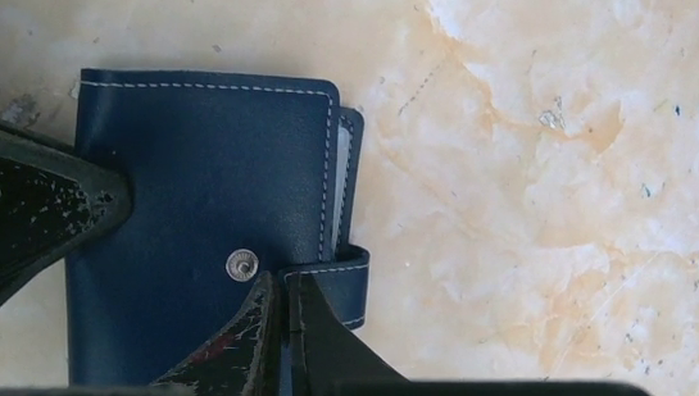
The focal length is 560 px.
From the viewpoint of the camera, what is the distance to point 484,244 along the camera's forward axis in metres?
0.203

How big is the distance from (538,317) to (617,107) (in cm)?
8.5

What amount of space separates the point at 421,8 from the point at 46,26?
11.1 cm

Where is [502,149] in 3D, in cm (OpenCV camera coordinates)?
(5.3, -1.7, 20.0)

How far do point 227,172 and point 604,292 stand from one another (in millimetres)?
165

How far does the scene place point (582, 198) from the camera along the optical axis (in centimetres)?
21.8

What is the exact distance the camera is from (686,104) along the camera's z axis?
0.233 meters

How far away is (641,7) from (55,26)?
0.666 ft

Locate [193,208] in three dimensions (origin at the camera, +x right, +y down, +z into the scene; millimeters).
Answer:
(-41, 3, 144)

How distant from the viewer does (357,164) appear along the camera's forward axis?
17.4 centimetres

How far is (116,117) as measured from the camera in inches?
5.16

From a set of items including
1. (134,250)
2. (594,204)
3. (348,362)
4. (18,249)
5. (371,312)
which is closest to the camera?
(348,362)

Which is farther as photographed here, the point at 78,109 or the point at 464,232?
the point at 464,232

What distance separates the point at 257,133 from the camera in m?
0.147

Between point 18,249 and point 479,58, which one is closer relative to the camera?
point 18,249

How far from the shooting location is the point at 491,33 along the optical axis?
192mm

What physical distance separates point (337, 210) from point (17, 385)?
10.3 centimetres

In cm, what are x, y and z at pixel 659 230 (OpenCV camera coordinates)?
(12.7, 1.3, 23.7)

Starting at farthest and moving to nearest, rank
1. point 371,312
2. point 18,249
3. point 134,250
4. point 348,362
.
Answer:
point 371,312
point 134,250
point 18,249
point 348,362

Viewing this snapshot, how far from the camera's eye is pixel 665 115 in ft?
0.751

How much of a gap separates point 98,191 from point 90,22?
4.9 cm

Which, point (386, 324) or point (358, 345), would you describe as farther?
point (386, 324)

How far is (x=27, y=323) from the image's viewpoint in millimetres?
146
